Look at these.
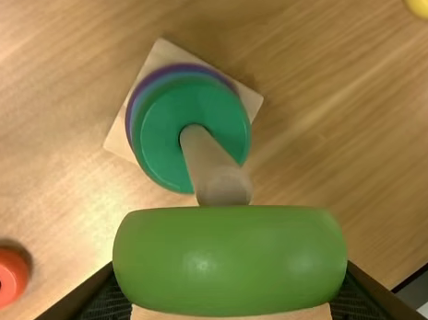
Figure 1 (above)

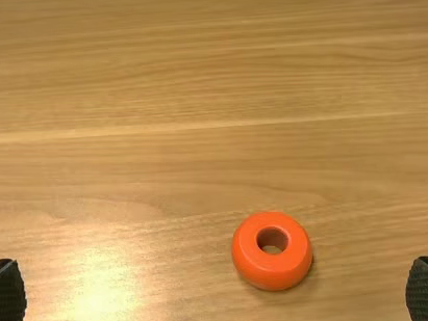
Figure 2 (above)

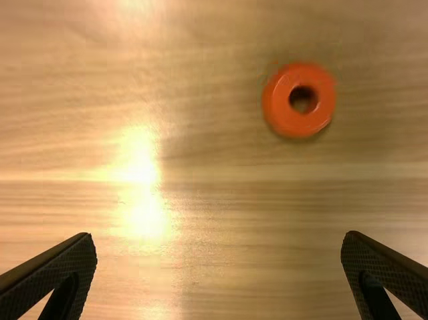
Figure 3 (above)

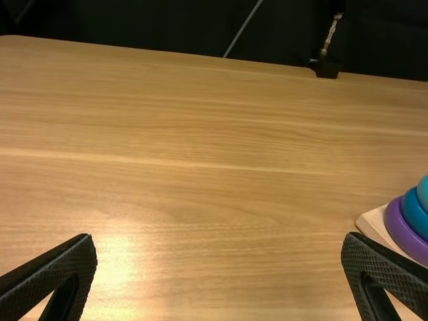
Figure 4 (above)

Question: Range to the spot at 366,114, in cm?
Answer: around 46.2 cm

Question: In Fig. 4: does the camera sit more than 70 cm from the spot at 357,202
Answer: no

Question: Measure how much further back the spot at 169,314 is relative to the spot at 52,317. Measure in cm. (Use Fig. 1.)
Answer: around 23.5 cm

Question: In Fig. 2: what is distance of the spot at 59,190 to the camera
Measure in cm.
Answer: around 26.7 cm

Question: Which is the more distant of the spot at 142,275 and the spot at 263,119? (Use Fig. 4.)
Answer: the spot at 263,119

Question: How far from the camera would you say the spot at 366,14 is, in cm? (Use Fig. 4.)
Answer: around 63.9 cm

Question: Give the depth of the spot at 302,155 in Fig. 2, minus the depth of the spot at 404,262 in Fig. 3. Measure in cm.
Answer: 22.1 cm

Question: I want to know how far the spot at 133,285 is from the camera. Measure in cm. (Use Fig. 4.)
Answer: around 20.1 cm

